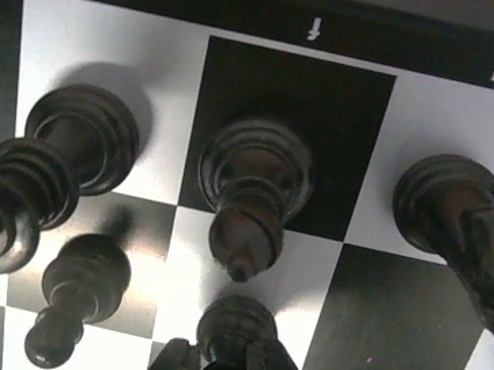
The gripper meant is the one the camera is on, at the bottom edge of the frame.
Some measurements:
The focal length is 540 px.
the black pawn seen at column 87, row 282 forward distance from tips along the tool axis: 8 millimetres
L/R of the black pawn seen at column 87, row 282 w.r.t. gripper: left
